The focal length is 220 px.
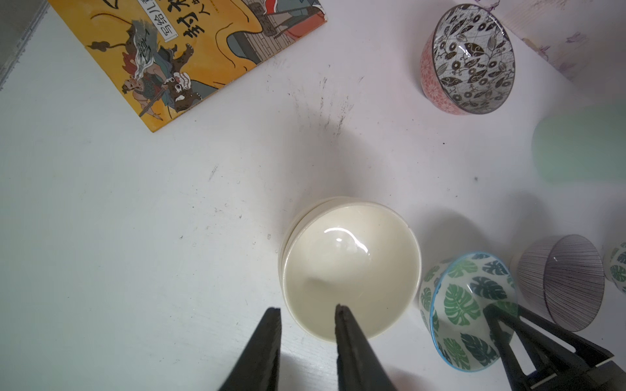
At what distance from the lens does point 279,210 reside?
0.810ft

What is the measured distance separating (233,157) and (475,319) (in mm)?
330

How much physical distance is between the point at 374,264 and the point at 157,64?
0.946 feet

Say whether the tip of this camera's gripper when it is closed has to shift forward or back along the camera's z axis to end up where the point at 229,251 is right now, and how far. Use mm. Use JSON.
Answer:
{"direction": "forward", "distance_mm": 138}

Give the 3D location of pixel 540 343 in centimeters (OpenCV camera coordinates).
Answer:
(22.5, 13.7, 21.3)

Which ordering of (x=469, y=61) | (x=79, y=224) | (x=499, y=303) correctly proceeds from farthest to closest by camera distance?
(x=469, y=61) > (x=499, y=303) > (x=79, y=224)

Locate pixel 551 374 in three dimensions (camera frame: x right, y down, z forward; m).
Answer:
(0.215, 0.151, 0.195)

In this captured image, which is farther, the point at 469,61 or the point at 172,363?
the point at 469,61

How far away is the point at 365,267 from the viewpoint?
0.244m

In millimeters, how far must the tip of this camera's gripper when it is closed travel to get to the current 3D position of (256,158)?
180

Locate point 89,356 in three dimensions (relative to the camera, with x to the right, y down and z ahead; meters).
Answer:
(-0.203, 0.142, 0.203)

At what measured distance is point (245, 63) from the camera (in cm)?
23.7

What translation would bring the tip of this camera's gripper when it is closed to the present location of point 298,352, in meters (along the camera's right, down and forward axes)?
(-0.012, 0.118, 0.153)

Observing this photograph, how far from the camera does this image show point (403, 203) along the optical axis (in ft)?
0.934

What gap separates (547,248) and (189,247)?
42.3 cm

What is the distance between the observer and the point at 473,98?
11.20 inches

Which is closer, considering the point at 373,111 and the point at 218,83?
the point at 218,83

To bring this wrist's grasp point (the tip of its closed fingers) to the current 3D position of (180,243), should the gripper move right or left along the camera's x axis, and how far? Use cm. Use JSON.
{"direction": "left", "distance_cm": 13.0}

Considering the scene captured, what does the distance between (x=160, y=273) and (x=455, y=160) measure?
381 mm

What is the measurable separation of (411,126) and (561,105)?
293mm

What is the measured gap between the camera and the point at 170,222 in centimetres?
22.1

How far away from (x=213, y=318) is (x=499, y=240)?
1.298ft

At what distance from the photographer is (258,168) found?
24.3 centimetres

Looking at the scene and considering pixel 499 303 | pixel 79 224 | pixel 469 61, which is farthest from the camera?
pixel 469 61

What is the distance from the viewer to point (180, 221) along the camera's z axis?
8.78 inches

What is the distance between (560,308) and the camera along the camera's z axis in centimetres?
24.9

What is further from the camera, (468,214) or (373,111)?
(468,214)
